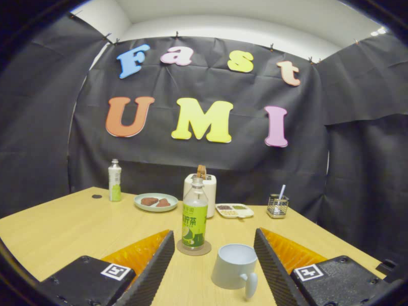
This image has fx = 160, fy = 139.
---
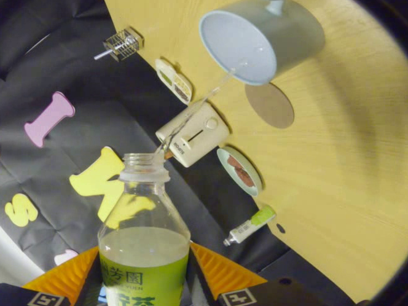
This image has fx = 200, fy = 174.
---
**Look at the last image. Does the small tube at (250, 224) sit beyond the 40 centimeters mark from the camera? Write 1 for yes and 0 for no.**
1

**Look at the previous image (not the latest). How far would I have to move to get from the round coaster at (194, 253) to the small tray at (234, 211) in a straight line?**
~36.0 centimeters.

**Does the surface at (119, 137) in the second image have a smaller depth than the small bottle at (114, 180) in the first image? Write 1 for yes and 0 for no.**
0

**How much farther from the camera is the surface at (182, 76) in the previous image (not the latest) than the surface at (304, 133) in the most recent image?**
65.9 centimeters.

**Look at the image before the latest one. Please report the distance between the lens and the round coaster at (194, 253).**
~33.3 centimeters.

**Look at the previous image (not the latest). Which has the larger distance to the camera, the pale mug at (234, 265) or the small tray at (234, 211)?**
The small tray.

